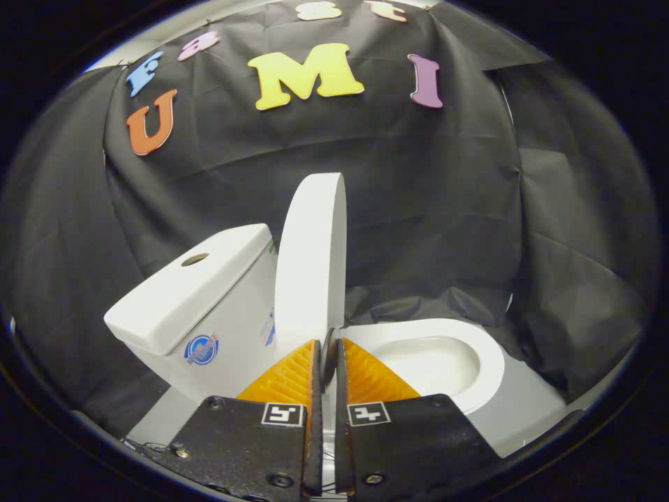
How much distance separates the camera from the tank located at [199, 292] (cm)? 22.2 cm
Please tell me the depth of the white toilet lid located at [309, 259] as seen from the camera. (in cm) 14.6 cm
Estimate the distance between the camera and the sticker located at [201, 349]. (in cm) 20.0 cm
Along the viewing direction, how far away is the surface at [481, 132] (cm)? 66.6 cm
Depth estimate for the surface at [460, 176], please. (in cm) 81.5 cm
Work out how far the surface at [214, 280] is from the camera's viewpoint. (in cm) 25.4 cm
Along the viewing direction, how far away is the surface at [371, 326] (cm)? 51.9 cm
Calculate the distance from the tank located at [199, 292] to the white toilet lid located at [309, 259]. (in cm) 16.6 cm
